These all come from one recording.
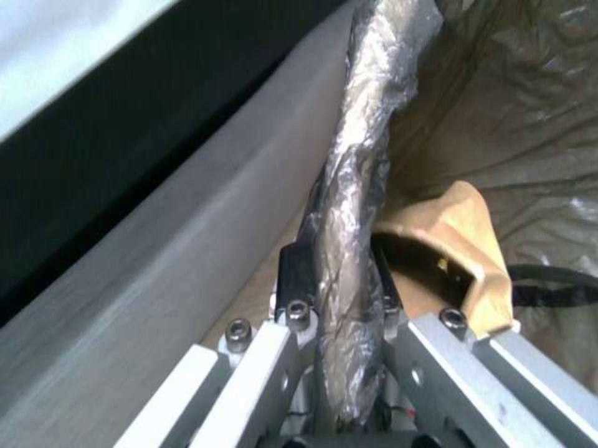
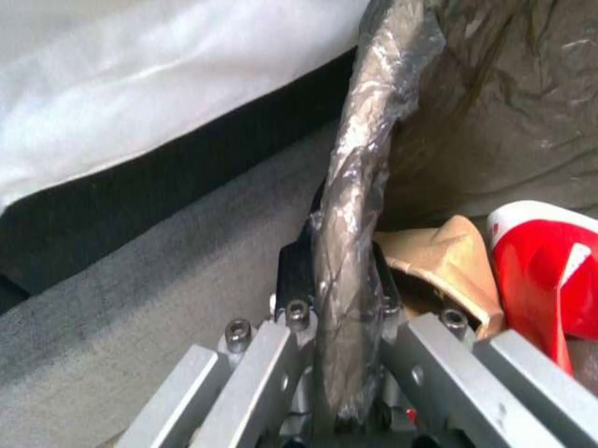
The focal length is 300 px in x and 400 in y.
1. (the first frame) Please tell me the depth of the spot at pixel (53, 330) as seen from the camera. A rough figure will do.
20 cm
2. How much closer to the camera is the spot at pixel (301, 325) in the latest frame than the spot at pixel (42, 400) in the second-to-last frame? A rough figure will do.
12 cm
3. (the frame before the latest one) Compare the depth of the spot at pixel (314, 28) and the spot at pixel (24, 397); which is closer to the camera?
the spot at pixel (24, 397)
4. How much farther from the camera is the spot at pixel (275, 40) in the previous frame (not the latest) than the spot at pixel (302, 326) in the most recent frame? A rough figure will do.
19 cm
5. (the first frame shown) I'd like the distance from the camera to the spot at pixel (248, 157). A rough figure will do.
31 cm
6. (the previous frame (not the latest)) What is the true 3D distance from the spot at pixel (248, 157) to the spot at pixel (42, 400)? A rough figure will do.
22 cm
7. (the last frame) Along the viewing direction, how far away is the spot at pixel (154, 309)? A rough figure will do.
32 cm
